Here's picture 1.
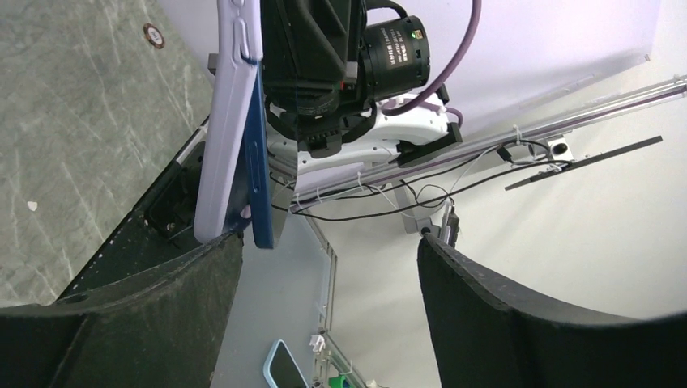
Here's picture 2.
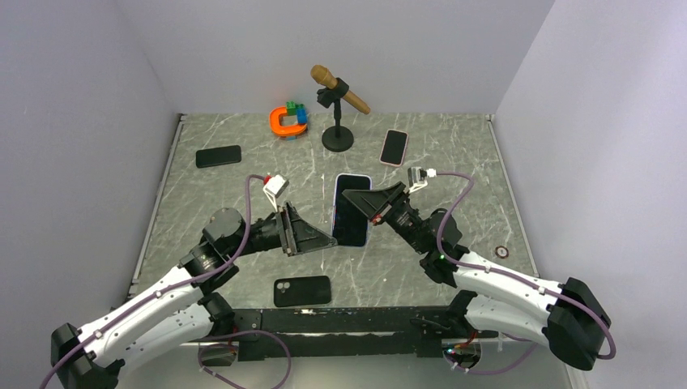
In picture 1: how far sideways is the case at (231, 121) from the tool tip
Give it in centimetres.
2.9 left
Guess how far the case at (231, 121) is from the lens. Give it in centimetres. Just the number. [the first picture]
10.8
